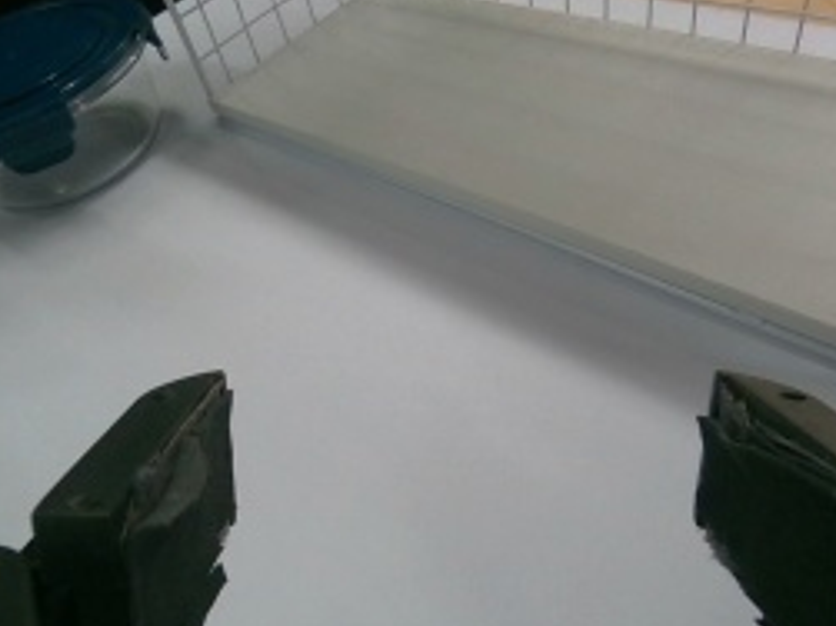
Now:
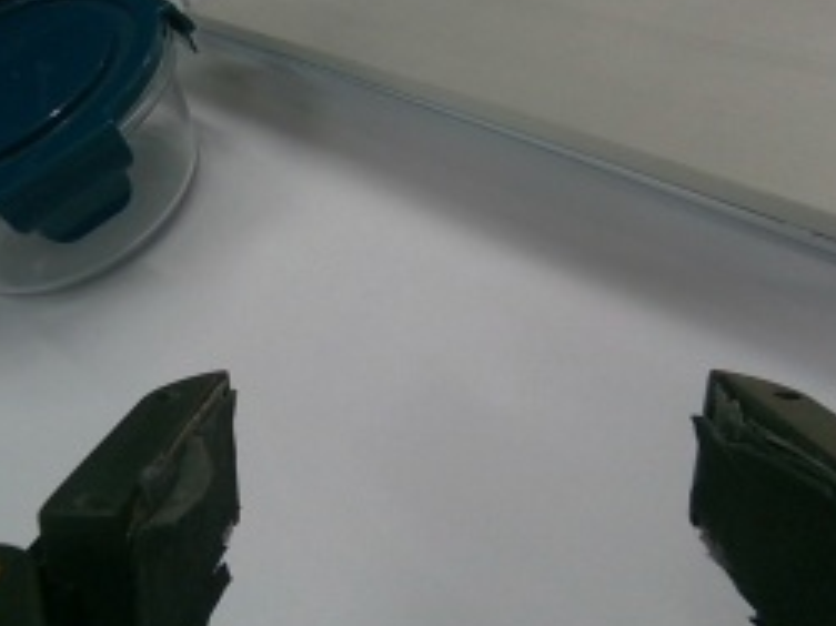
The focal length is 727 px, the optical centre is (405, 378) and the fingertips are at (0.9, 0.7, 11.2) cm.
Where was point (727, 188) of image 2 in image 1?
[686, 278]
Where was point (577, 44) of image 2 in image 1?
[557, 145]
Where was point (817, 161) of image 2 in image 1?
[764, 258]
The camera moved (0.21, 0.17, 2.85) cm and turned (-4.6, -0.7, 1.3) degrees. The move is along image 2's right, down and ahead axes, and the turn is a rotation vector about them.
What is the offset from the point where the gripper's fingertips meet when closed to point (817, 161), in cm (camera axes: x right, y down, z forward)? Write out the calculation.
In image 1: (764, 258)
Lens distortion: small
Corrected for the turn = (764, 258) rotated by (4.6, 0.7, -1.3) degrees = (778, 188)
Parallax in x = 778 − 817 = -39 px
Pixels from centre = 778 − 405 = 373 px
Depth = (focal length × move right − pixels from centre × move ahead) / parallax = (727 × 0.21 − 373 × 2.85) / (-39) = (152.67 − 1063.05) / (-39) = -910.38 / (-39) = 23.3 cm
Right of the camera ≈ 13.4 cm
Down from the camera ≈ -7.0 cm
Offset = (right, down, depth) − fingertips = (13.4, -7.0, 23.3) − (0.9, 0.7, 11.2) = (12.5, -7.7, 12.1) cm
Between the fingers? no
